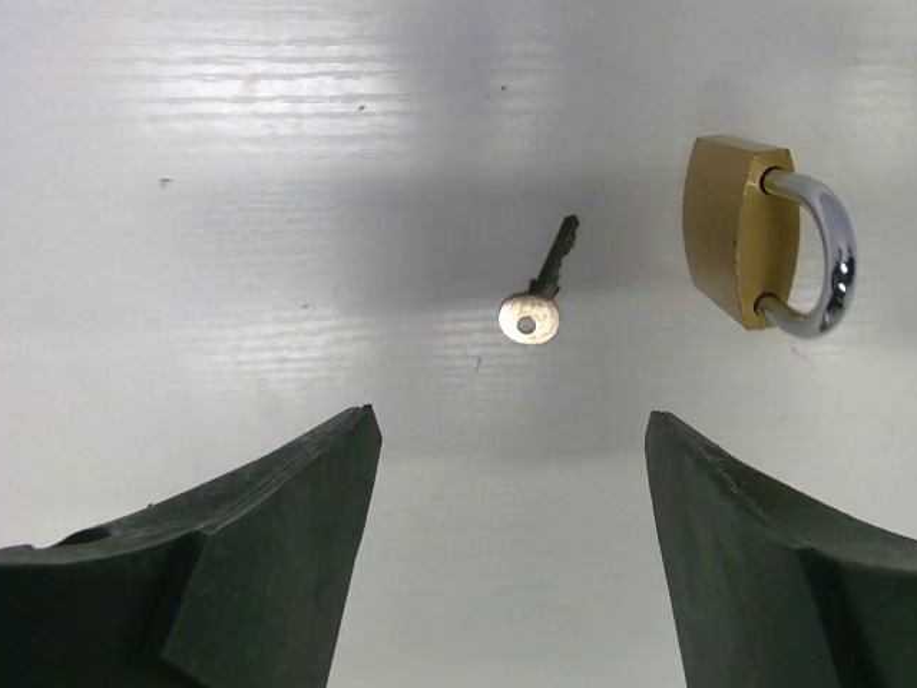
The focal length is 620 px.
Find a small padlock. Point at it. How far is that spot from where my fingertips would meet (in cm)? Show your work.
Where the fingertips would meet: at (512, 419), depth ≈ 14.9 cm
Small padlock: at (745, 182), depth ≈ 15.2 cm
Ahead = object depth - fingertip depth = 15.2 - 14.9 = 0.3 cm
Right of the fingertips ≈ 5.7 cm
Down from the fingertips ≈ -5.8 cm
Distance = sqrt(ahead^2 + right^2 + down^2) = sqrt(0.3^2 + 5.7^2 + (-5.8)^2) = 8.1 cm
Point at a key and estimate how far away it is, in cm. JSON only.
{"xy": [526, 308], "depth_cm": 19.7}
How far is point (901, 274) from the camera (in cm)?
20.9
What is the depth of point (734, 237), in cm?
15.9
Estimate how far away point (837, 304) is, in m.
0.135
